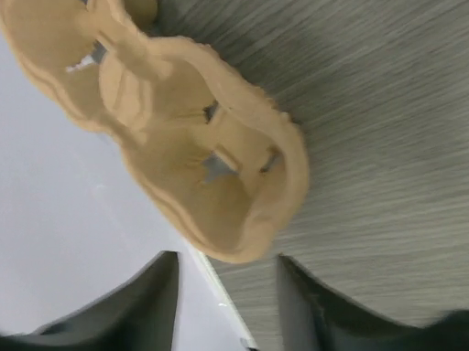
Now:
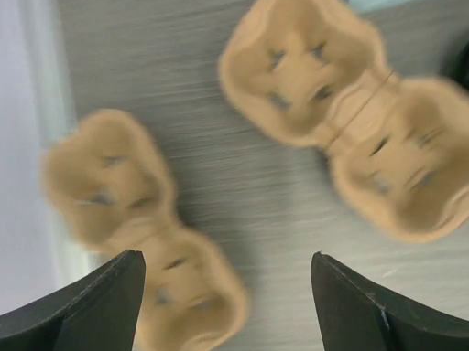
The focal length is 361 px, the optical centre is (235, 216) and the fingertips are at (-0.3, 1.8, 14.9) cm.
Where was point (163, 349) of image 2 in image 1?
[222, 241]
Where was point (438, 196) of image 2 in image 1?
out of view
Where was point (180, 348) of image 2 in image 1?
[241, 237]
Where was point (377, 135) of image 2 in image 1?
out of view
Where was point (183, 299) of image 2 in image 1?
[248, 160]
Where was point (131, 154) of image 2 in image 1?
out of view
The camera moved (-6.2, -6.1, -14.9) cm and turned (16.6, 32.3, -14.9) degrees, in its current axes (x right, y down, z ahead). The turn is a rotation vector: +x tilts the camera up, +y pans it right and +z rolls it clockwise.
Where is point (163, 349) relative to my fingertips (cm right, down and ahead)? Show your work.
In image 1: (222, 241)
Lens distortion: small
Corrected for the turn = (222, 241) rotated by (-16.6, -32.3, 14.9) degrees = (-47, 334)
Shift in x = -47 - 163 = -210 px
Pixels from centre = -47 - 235 = -282 px
Depth = (focal length * move right - pixels from centre * move ahead) / shift = (361 * (-6.2) - (-282) * (-14.9)) / (-210) = (-2238.2 - 4201.8) / (-210) = -6440 / (-210) = 30.7 cm
Right of the camera = (x - centre x) * depth / focal length = (163 - 235) * 30.7 / 361 = -6.1 cm
Down from the camera = (y - centre y) * depth / focal length = (349 - 216) * 30.7 / 361 = 11.3 cm
Offset = (right, down, depth) - fingertips = (-6.1, 11.3, 30.7) - (-0.3, 1.8, 14.9) = (-5.8, 9.5, 15.8) cm
Is that point where the fingertips would close? no
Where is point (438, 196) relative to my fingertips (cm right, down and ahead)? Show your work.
In image 1: out of view, so can't triangulate
Estimated depth: about 26.6 cm
Right of the camera = (x - centre x) * depth / focal length = (438 - 235) * 26.6 / 361 = 15.0 cm
Down from the camera = (y - centre y) * depth / focal length = (196 - 216) * 26.6 / 361 = -1.5 cm
Offset = (right, down, depth) - fingertips = (15.0, -1.5, 26.6) - (-0.3, 1.8, 14.9) = (15.3, -3.3, 11.7) cm
Is that point where the fingertips would close? no
